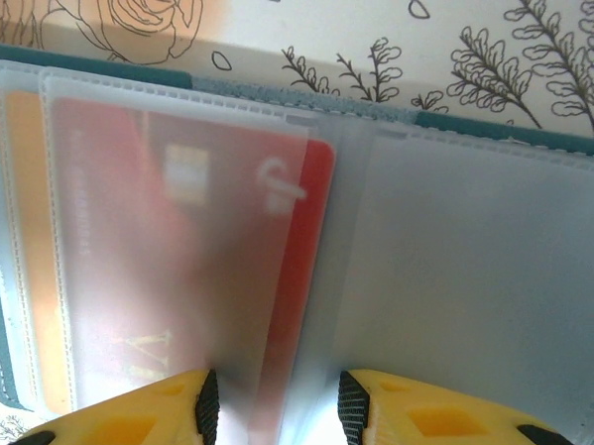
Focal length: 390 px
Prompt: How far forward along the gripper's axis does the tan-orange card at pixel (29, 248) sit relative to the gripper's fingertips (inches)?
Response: 0.4

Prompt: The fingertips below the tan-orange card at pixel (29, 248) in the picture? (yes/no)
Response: Yes.

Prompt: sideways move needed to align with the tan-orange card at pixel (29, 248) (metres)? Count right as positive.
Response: -0.059

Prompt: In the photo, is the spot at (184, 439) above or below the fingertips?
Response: Below.

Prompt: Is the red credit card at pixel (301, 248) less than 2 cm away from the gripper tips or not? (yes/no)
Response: No.

